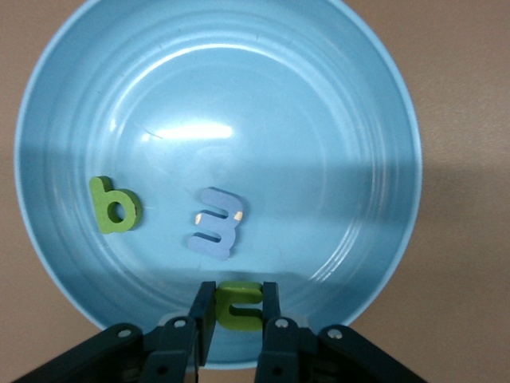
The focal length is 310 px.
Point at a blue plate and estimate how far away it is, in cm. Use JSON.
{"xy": [279, 96], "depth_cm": 16.3}
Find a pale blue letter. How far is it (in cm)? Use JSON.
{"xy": [216, 224], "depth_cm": 16.8}
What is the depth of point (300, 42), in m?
0.153
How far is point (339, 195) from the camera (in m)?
0.167
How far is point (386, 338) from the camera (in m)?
0.183
